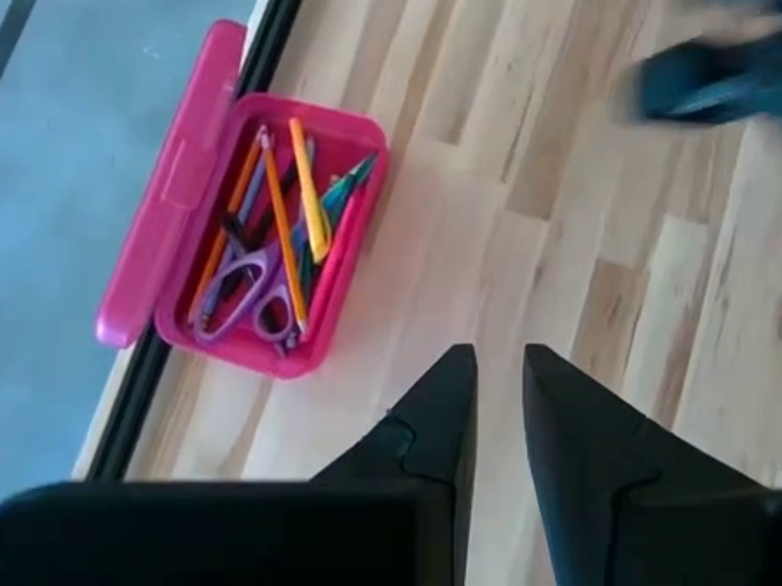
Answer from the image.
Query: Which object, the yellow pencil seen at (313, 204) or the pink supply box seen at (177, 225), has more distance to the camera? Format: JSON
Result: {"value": "yellow pencil"}
